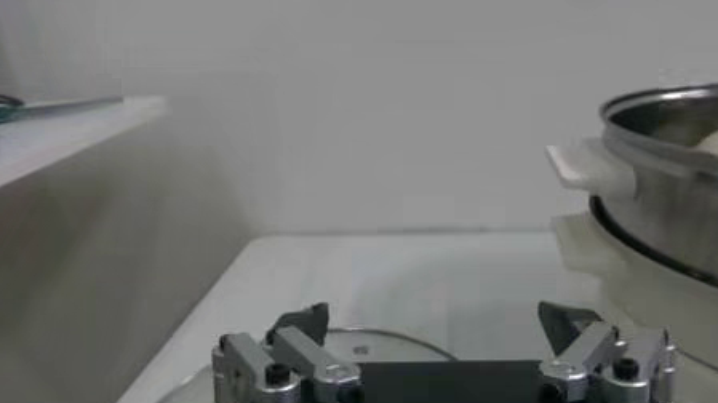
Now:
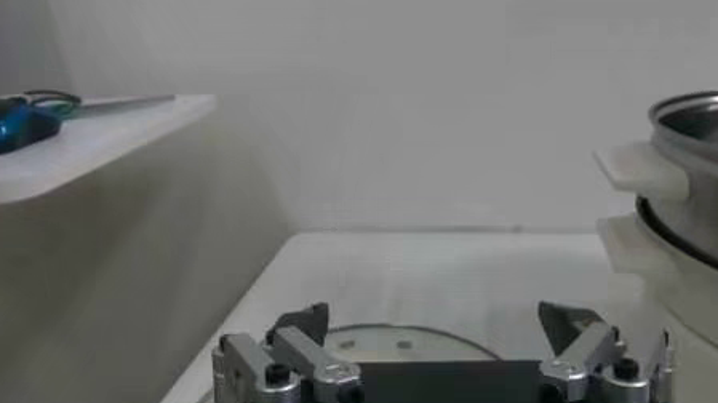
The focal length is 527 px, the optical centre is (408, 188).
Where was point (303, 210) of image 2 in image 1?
[262, 213]
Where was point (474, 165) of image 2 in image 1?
[435, 165]
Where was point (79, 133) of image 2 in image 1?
[12, 137]
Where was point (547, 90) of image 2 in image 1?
[506, 89]
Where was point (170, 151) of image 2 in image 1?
[122, 155]
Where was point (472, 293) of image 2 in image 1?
[433, 294]
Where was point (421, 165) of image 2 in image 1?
[382, 166]
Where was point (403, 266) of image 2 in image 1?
[364, 268]
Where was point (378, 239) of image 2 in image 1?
[339, 241]
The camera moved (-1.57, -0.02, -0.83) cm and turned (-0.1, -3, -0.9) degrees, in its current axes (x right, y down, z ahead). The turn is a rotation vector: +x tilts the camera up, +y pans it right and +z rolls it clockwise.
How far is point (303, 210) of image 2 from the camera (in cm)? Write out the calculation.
Match in image 1: (262, 213)
Lens distortion: small
With the camera's turn undone = (262, 213) rotated by (0.1, 3, 0.9) degrees = (291, 210)
Disparity in x = 291 - 303 = -12 px
Pixels from centre = 291 - 408 = -117 px
Depth = (focal length * move right - pixels from centre * move ahead) / disparity = (527 * (-1.57) - (-117) * (-0.83)) / (-12) = (-827.39 - 97.11) / (-12) = -924.5 / (-12) = 77.0 cm
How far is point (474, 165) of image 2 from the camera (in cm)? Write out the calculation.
Match in image 1: (435, 165)
Lens distortion: small
With the camera's turn undone = (435, 165) rotated by (0.1, 3, 0.9) degrees = (463, 165)
Disparity in x = 463 - 474 = -11 px
Pixels from centre = 463 - 408 = 55 px
Depth = (focal length * move right - pixels from centre * move ahead) / disparity = (527 * (-1.57) - 55 * (-0.83)) / (-11) = (-827.39 - (-45.65)) / (-11) = -781.74 / (-11) = 71.1 cm
